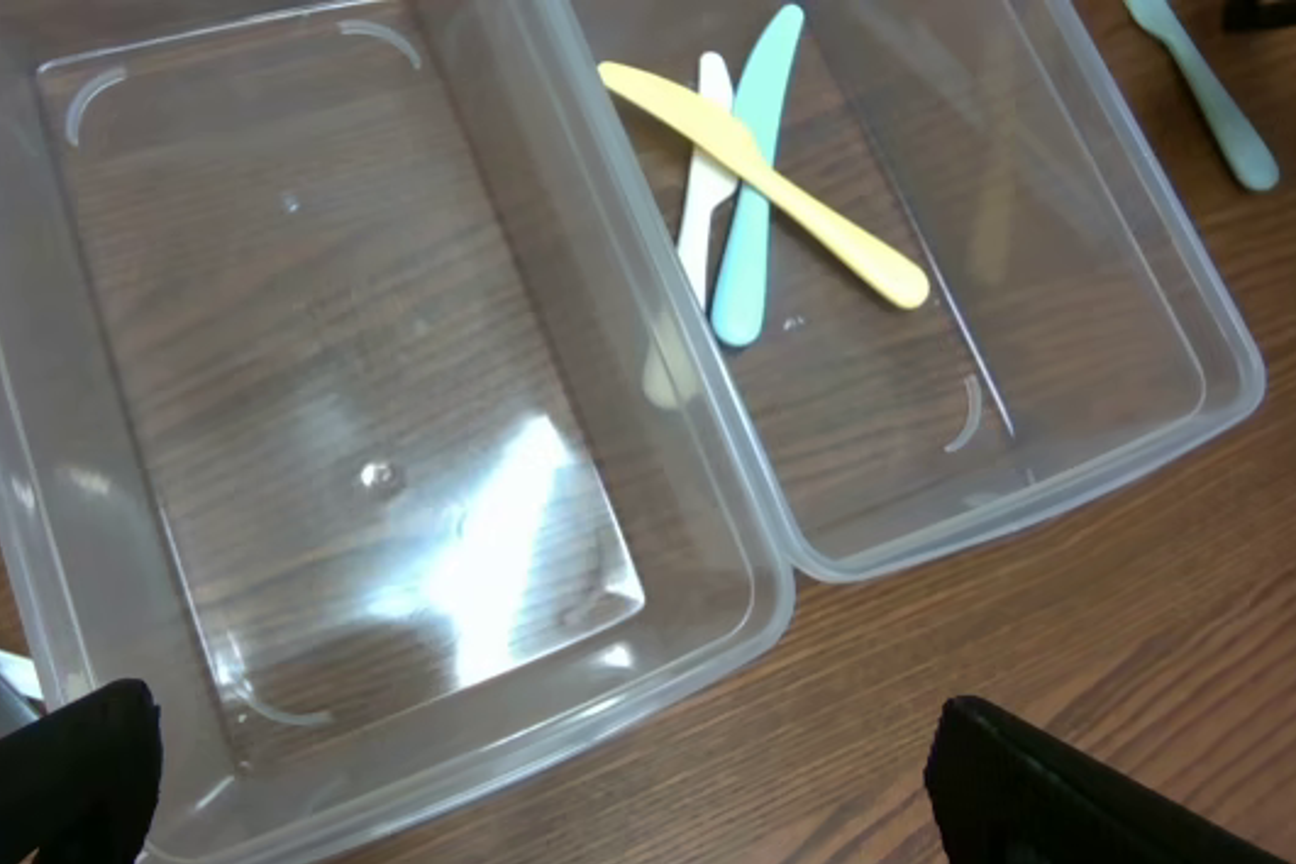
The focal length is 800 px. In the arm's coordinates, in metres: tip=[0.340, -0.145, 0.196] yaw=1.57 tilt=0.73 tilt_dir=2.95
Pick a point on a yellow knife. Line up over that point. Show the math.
Yellow knife: at (696, 118)
Spot straight below the gripper: (456, 671)
Error right in the picture ≈ 0.097 m
Error up in the picture ≈ 0.235 m
Picture right, in the arm's axes = (cos(yaw), sin(yaw)) = (cos(1.57), sin(1.57)) = (0.001, 1.000)
Picture up, in the arm's axes = (-sin(yaw), cos(yaw)) = (-1.000, 0.001)
Move = error right × picture right + error up × picture up = 0.097 × (0.001, 1.000) + 0.235 × (-1.000, 0.001) = (-0.235, 0.097) m
New position = tip + move = (0.340, -0.145) + (-0.235, 0.097) = (0.105, -0.048) m
Length of the move = √((-0.235)² + 0.097²) = 0.254 m
Lined up before the move (within 0.02 m)? 0.254 ≥ 0.02, so no
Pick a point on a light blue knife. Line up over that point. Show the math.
Light blue knife: at (767, 76)
Spot straight below the gripper: (456, 671)
Error right in the picture ≈ 0.133 m
Error up in the picture ≈ 0.263 m
Picture right, in the arm's axes = (cos(yaw), sin(yaw)) = (cos(1.57), sin(1.57)) = (0.001, 1.000)
Picture up, in the arm's axes = (-sin(yaw), cos(yaw)) = (-1.000, 0.001)
Move = error right × picture right + error up × picture up = 0.133 × (0.001, 1.000) + 0.263 × (-1.000, 0.001) = (-0.263, 0.133) m
New position = tip + move = (0.340, -0.145) + (-0.263, 0.133) = (0.077, -0.012) m
Length of the move = √((-0.263)² + 0.133²) = 0.295 m
Lined up before the move (within 0.02 m)? 0.295 ≥ 0.02, so no
